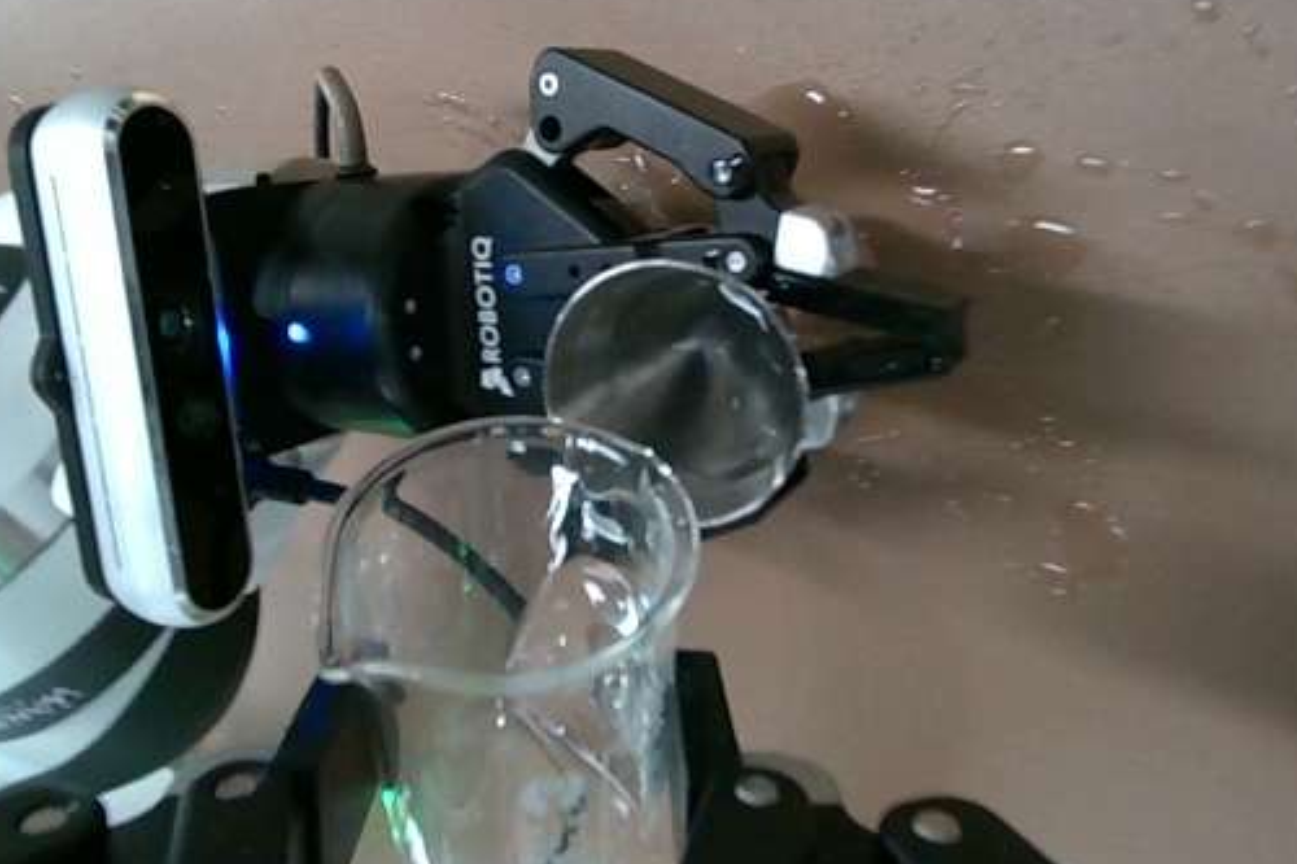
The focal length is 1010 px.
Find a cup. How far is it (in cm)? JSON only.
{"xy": [512, 556], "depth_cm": 15.2}
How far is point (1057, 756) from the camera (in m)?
0.291
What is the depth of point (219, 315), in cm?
20.3
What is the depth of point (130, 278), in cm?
18.6
